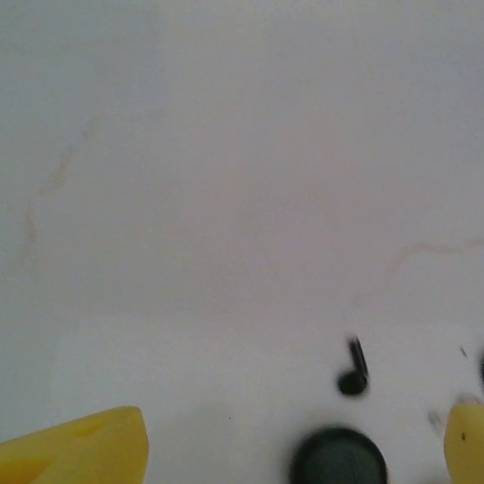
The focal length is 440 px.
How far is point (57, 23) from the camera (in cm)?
29.1
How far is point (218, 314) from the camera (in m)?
0.24
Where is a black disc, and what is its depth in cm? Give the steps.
Location: (339, 469)
Edges: (290, 479), (386, 479)
Size in the image = 386 - 290 = 96 px
True size: about 4.8 cm
Depth = focal length * true size / size in the image = 440 * 4.8 / 96 = 22.0 cm
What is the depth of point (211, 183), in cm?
27.0
